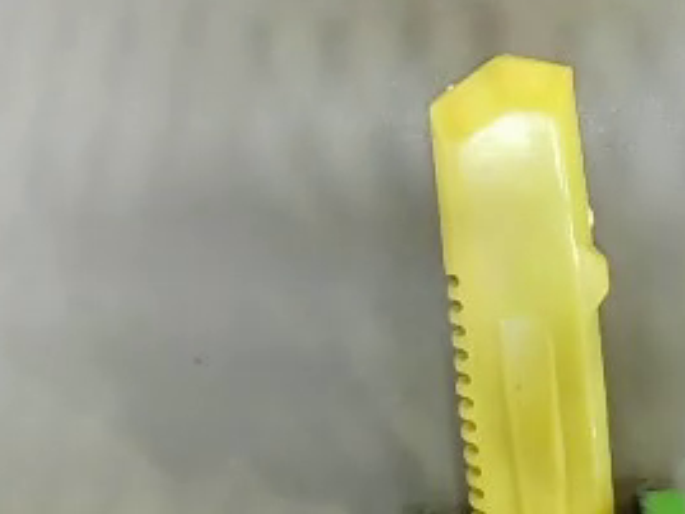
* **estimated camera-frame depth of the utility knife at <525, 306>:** 13.2 centimeters
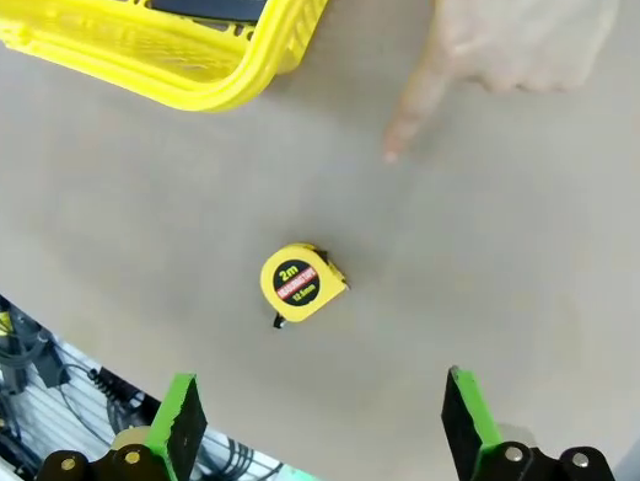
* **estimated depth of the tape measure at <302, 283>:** 35.4 centimeters
